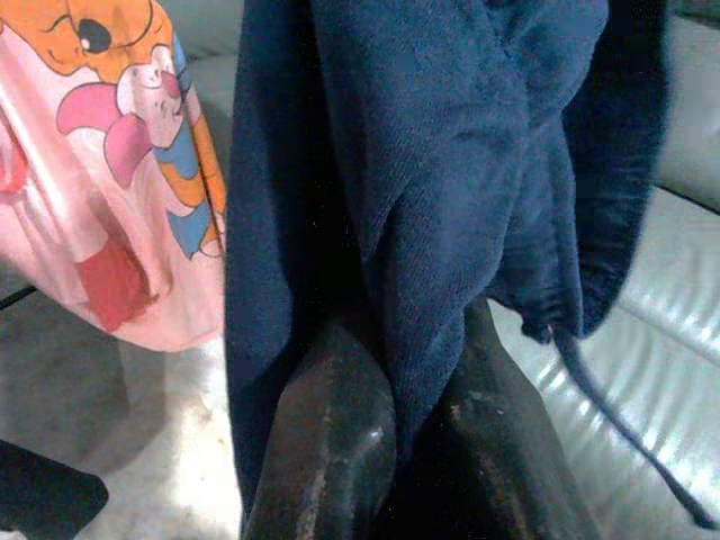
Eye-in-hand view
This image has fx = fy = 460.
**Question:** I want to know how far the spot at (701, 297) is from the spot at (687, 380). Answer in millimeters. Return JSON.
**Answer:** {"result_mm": 143}

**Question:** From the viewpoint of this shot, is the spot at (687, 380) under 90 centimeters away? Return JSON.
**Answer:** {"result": true}

